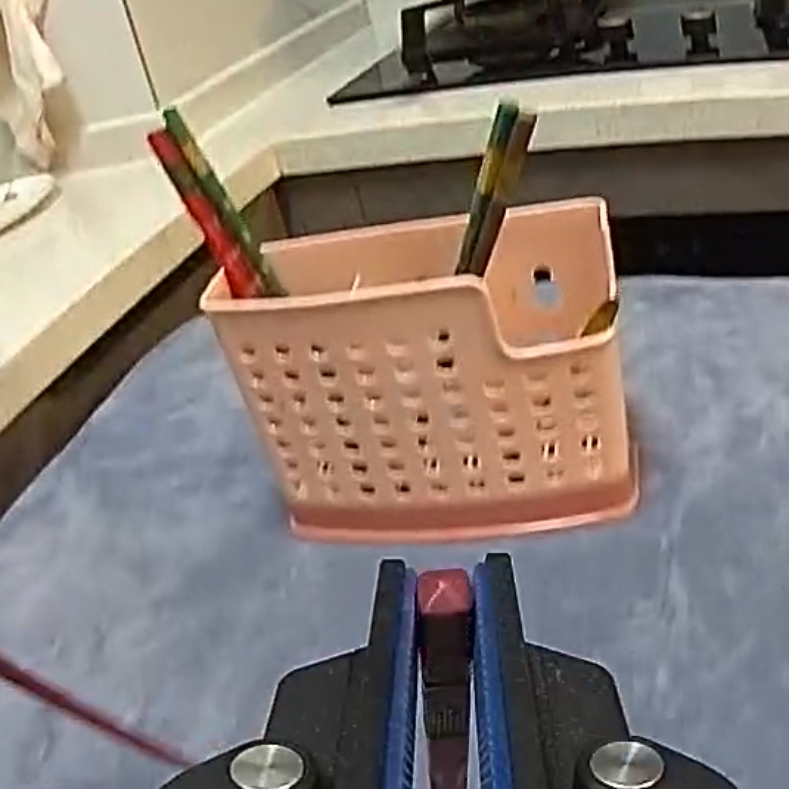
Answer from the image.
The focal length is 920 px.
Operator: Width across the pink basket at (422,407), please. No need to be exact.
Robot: Approx. 18 cm
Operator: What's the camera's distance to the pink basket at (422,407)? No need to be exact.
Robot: Approx. 42 cm
